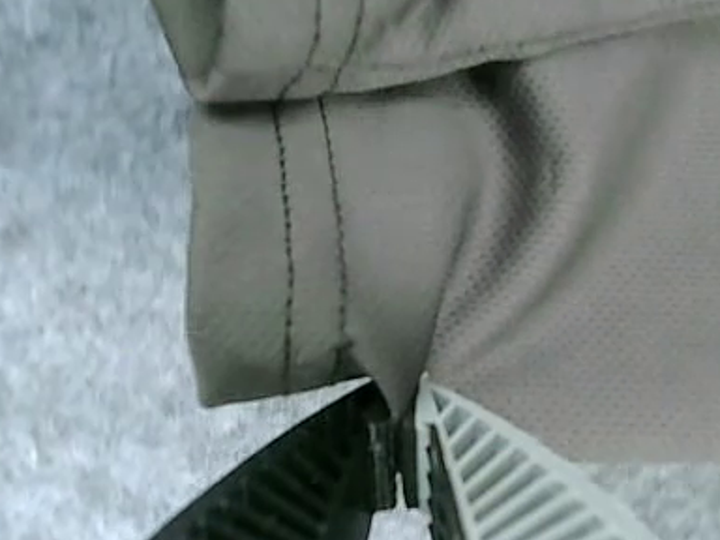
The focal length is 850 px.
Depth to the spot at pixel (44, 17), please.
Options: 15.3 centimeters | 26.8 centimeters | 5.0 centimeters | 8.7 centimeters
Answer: 15.3 centimeters
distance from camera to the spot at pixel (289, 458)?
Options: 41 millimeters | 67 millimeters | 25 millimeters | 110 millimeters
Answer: 110 millimeters
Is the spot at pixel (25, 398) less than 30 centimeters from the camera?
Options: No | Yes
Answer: Yes
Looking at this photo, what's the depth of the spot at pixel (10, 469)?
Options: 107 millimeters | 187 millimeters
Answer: 187 millimeters
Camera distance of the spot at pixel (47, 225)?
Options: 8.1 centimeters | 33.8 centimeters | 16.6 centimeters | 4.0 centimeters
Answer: 16.6 centimeters
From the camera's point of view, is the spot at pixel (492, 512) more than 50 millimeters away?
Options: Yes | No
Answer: Yes
